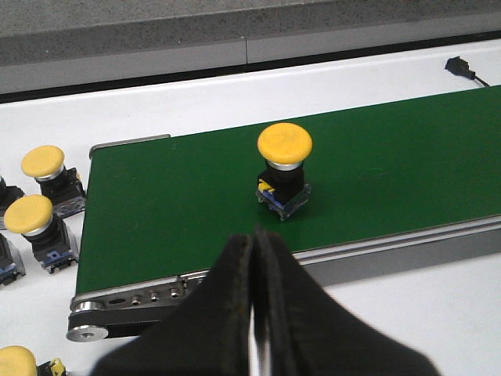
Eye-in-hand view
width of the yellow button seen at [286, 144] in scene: 37 mm
